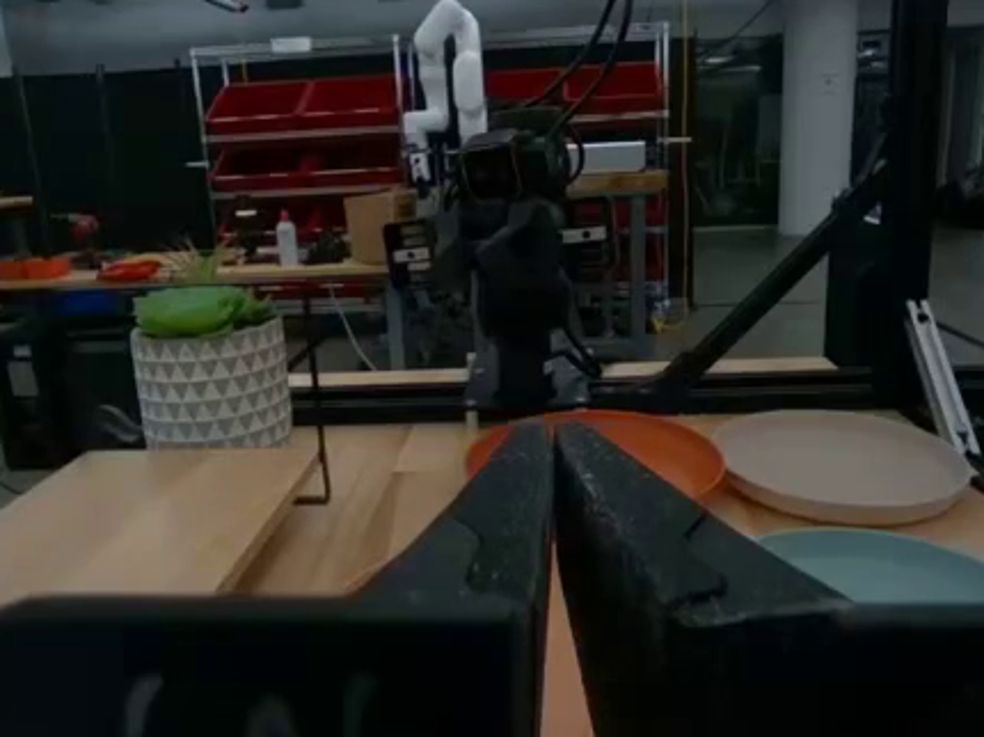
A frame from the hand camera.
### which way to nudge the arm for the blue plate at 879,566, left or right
Right.

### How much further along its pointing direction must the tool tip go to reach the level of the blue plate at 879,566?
Approximately 286 mm.

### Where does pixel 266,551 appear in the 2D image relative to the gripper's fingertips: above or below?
Below.

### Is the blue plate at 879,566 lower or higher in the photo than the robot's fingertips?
Lower.

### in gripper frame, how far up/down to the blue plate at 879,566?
238 mm down.

